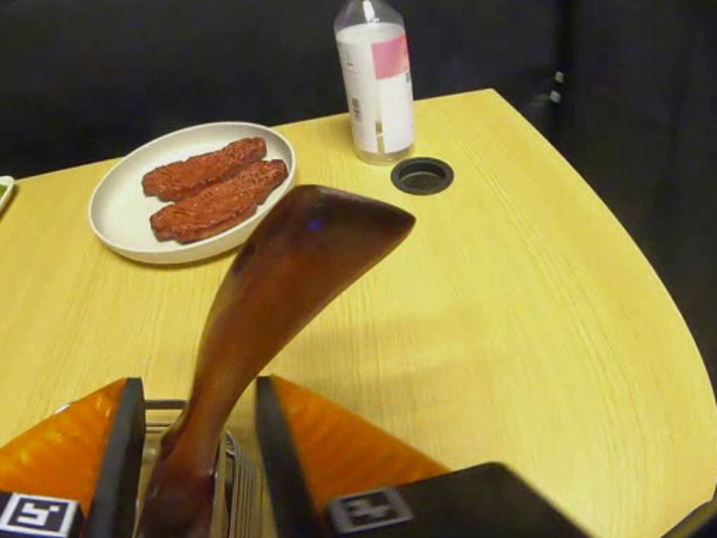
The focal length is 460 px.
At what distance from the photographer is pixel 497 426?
0.220 m

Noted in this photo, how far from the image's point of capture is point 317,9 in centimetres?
48.1

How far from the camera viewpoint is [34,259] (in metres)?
0.347

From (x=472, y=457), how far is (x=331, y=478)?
0.467 feet

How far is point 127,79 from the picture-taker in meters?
0.486

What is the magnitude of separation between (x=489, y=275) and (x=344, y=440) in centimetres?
20.1

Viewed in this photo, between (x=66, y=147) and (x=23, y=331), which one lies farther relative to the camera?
(x=66, y=147)

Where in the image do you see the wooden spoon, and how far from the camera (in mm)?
(262, 302), 99 mm

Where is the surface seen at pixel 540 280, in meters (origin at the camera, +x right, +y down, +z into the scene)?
(0.121, 0.014, 0.281)

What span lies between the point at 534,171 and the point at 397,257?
6.03 inches

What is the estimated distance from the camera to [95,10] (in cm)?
40.0

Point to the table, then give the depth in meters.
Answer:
(530, 344), 0.251 meters

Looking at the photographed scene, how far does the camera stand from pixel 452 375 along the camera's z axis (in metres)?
0.245

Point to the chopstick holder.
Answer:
(245, 510)

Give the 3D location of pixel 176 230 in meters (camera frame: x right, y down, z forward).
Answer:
(-0.144, -0.034, 0.338)

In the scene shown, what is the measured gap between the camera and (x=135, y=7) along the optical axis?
41.5 centimetres

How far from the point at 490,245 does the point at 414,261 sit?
56mm

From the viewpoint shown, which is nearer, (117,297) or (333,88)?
(117,297)

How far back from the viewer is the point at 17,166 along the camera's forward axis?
53.9 centimetres

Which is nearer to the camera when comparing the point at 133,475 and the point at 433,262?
the point at 133,475
